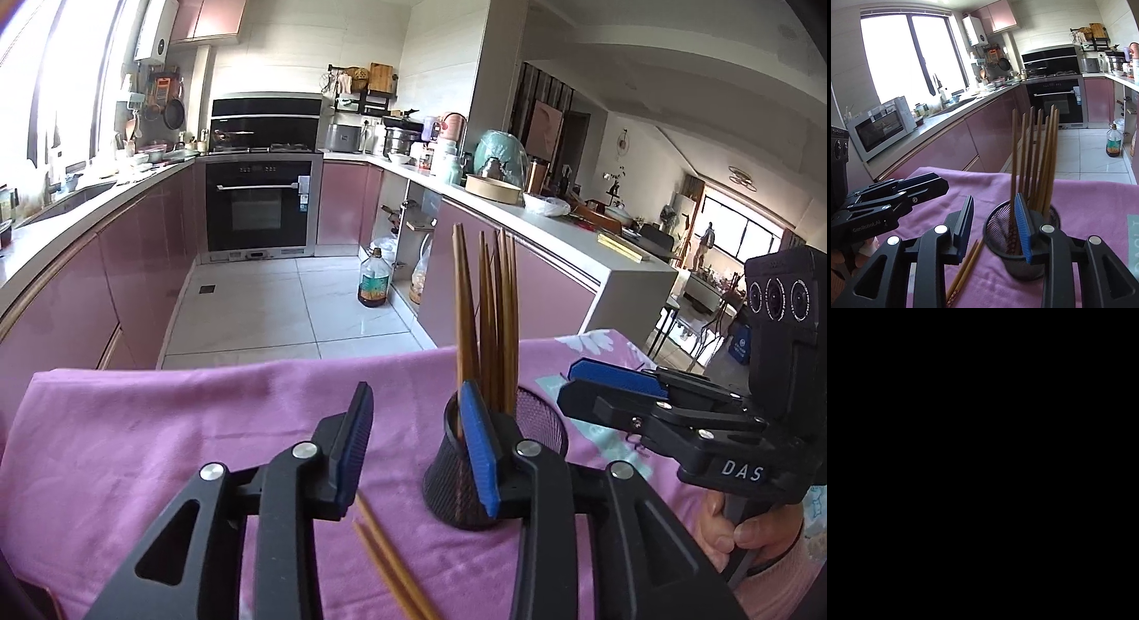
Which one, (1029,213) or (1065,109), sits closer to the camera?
(1029,213)

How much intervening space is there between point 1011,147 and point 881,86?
150.0 centimetres

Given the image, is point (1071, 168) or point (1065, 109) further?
point (1065, 109)

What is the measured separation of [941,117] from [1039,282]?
3.500 ft

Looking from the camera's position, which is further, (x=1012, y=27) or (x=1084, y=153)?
(x=1012, y=27)

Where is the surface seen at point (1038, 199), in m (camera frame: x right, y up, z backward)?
(0.056, -0.048, -0.158)

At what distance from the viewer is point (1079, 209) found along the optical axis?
9.17 inches

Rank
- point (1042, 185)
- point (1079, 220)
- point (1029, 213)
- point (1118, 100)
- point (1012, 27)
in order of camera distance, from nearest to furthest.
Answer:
1. point (1029, 213)
2. point (1042, 185)
3. point (1079, 220)
4. point (1118, 100)
5. point (1012, 27)

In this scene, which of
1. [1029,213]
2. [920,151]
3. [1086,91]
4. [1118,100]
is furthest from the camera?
[1086,91]

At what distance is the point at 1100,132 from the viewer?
1688 millimetres

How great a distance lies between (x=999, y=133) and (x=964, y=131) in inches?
21.66

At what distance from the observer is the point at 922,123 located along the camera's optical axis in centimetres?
111.2

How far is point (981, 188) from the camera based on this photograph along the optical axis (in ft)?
1.25

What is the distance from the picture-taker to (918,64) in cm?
142.3

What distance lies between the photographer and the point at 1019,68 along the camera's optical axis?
2289 mm

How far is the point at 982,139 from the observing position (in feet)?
4.22

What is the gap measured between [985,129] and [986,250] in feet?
3.80

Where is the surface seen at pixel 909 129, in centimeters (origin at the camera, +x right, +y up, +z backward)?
(-45.4, 15.1, -88.5)

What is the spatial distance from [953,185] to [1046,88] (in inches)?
77.01

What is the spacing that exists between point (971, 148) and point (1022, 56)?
1.91 m

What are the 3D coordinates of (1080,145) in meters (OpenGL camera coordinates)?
(1.090, 0.100, -1.595)

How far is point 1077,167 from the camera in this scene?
133.9 cm

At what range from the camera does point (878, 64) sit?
1031mm
